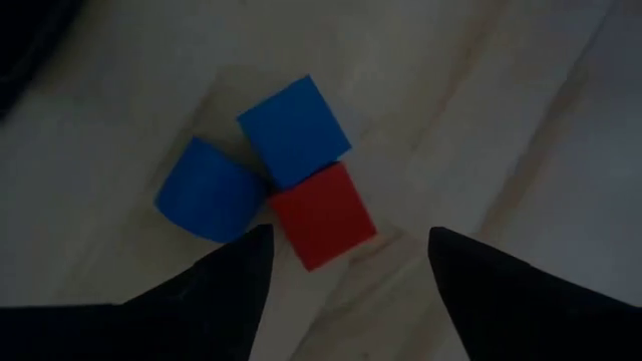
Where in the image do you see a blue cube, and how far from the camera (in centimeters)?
[294,130], 11.9 centimeters

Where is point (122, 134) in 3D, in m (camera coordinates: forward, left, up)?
(0.138, 0.086, 0.021)

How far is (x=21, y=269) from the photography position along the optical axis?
136 millimetres

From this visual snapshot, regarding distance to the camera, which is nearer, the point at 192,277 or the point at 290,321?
the point at 192,277

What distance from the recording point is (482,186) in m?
0.16

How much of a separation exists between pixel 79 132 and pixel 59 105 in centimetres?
1.3

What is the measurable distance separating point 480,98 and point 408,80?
0.124 ft

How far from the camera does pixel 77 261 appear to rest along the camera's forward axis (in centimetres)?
13.9

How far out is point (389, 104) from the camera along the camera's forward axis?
0.15 meters

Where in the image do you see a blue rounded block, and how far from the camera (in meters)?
(209,191), 0.123 meters

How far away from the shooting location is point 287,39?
145 mm

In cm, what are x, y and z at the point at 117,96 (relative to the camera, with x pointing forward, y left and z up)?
(13.7, 8.8, 3.7)

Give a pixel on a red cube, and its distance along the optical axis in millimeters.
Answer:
(323,213), 122 millimeters

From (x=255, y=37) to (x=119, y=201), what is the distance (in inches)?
3.64

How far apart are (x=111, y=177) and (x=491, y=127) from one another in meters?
0.18

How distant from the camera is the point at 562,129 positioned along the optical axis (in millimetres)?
165

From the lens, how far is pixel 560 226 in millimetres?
168

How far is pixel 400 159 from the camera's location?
155 mm

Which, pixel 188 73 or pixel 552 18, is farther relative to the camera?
pixel 552 18

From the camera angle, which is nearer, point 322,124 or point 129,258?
point 322,124
